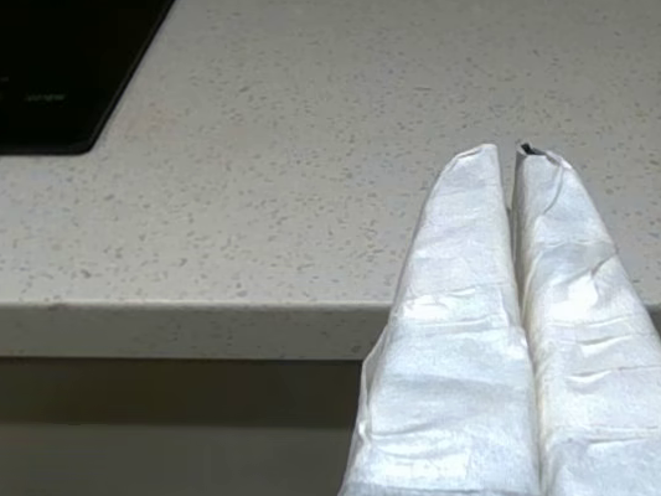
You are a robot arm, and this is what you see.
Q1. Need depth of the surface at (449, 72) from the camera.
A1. 44.7cm.

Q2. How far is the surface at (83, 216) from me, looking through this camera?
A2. 39.9cm.

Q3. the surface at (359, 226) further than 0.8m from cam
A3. No.

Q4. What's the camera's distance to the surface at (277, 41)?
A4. 48.9cm.

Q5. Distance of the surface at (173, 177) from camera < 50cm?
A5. Yes.

